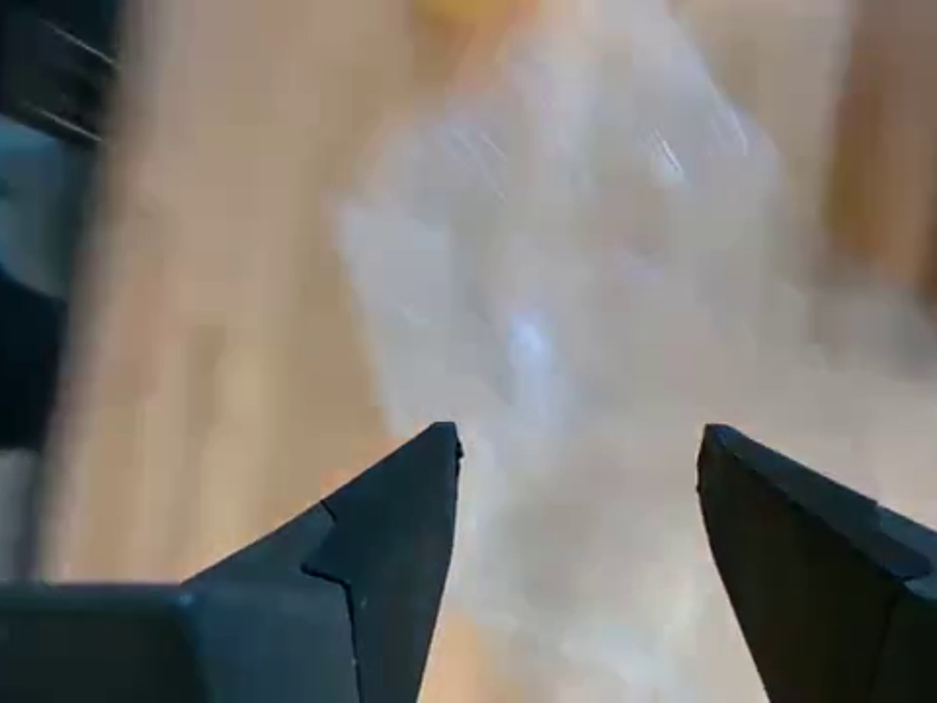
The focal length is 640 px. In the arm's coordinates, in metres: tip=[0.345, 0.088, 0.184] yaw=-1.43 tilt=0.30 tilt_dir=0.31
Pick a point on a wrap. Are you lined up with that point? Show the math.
Wrap: at (578, 332)
Where the gripper would land: (582, 367)
Error right in the image ≈ -0.002 m
Error up in the image ≈ 0.016 m
Image right, in the arm's axes = (cos(yaw), sin(yaw)) = (cos(-1.43), sin(-1.43)) = (0.140, -0.990)
Image up, in the arm's axes = (-sin(yaw), cos(yaw)) = (0.990, 0.140)
Move = error right × image right + error up × image up = -0.002 × (0.140, -0.990) + 0.016 × (0.990, 0.140) = (0.016, 0.004) m
Goal = tip + move = (0.345, 0.088) + (0.016, 0.004) = (0.361, 0.092) m
Distance to move = √(0.016² + 0.004²) = 0.016 m
Lined up (within 0.02 m)? 0.016 < 0.02, so yes
